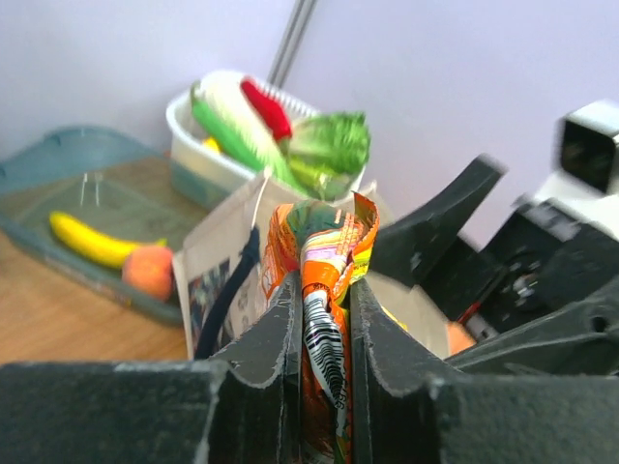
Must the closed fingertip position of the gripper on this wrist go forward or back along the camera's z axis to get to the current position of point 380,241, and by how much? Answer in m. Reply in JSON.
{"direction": "forward", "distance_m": 0.097}

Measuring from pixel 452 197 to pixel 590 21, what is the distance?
0.538 metres

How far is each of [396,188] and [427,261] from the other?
25.23 inches

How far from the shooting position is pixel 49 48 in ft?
1.907

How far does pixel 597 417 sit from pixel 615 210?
0.247 m

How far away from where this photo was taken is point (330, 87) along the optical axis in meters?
0.905

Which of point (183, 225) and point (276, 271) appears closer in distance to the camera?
point (276, 271)

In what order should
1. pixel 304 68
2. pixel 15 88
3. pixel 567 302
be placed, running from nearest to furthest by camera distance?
pixel 567 302 < pixel 15 88 < pixel 304 68

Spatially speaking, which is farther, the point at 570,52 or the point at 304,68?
the point at 304,68

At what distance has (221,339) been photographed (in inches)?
15.33

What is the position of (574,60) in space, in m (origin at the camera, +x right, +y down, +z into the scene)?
(0.408, -0.264, 0.616)

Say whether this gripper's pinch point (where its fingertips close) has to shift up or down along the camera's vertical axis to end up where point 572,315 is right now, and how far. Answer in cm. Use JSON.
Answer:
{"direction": "down", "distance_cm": 2.0}

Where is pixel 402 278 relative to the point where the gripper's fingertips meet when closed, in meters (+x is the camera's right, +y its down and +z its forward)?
(0.054, 0.012, 0.120)

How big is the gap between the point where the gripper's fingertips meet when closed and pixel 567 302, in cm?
14.7

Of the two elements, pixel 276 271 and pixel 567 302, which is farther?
pixel 567 302

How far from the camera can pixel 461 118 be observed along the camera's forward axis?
2.475 ft

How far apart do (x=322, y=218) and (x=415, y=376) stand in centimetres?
8.0

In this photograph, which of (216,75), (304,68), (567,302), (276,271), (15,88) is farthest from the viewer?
(304,68)

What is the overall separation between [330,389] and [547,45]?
72.7 centimetres

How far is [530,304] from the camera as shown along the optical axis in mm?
234

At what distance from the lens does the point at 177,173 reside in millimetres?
723

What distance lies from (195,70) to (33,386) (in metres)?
0.846

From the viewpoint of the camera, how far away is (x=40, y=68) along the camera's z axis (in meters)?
0.589

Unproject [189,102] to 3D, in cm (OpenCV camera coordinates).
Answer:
(-20.7, -22.3, 73.6)

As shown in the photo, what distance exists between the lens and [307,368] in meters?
0.101

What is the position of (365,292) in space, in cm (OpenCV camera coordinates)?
(1.7, 1.8, 12.3)

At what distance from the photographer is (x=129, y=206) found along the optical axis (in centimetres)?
71.4
